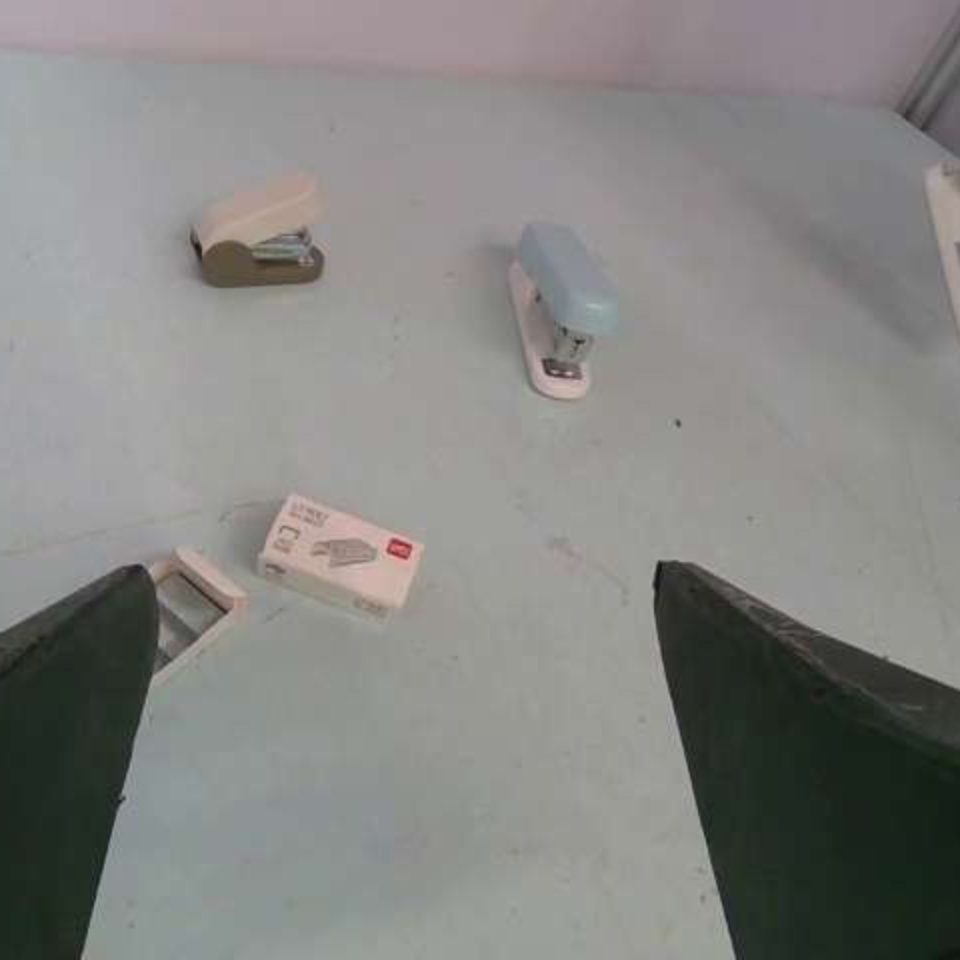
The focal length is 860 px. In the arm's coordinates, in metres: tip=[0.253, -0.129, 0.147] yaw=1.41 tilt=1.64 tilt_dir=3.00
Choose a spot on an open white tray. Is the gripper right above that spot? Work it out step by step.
Open white tray: pixel (191, 609)
Going straight down, the gripper lands at: (308, 875)
Offset right in the image: about -0.049 m
Offset up in the image: about 0.082 m
Image right, in the arm's axes = (cos(yaw), sin(yaw)) = (cos(1.41), sin(1.41)) = (0.160, 0.987)
Image up, in the arm's axes = (-sin(yaw), cos(yaw)) = (-0.987, 0.160)
Move = offset right * image right + offset up * image up = -0.049 * (0.160, 0.987) + 0.082 * (-0.987, 0.160) = (-0.089, -0.035) m
Goal = tip + move = (0.253, -0.129) + (-0.089, -0.035) = (0.164, -0.164) m
Distance to move = sqrt((-0.089)^2 + (-0.035)^2) = 0.096 m
Lined up (within 0.02 m)? 0.096 >= 0.02, so no
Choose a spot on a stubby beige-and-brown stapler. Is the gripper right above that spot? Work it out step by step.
Stubby beige-and-brown stapler: pixel (263, 231)
Going straight down, the gripper lands at: (308, 875)
Offset right in the image: about -0.050 m
Offset up in the image: about 0.284 m
Image right, in the arm's axes = (cos(yaw), sin(yaw)) = (cos(1.41), sin(1.41)) = (0.160, 0.987)
Image up, in the arm's axes = (-sin(yaw), cos(yaw)) = (-0.987, 0.160)
Move = offset right * image right + offset up * image up = -0.050 * (0.160, 0.987) + 0.284 * (-0.987, 0.160) = (-0.288, -0.004) m
Goal = tip + move = (0.253, -0.129) + (-0.288, -0.004) = (-0.035, -0.133) m
Distance to move = sqrt((-0.288)^2 + (-0.004)^2) = 0.288 m
Lined up (within 0.02 m)? 0.288 >= 0.02, so no
